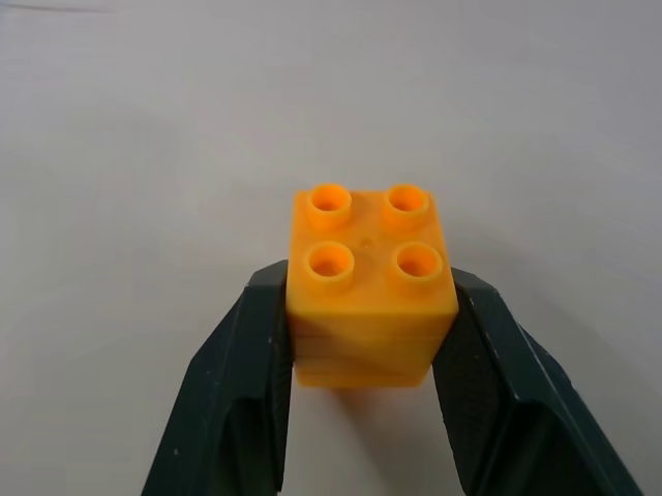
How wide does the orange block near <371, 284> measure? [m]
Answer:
roughly 0.031 metres
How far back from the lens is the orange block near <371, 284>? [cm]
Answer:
7.6 centimetres, roughly.
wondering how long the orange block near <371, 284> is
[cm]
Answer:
Roughly 4.4 centimetres at its longest.
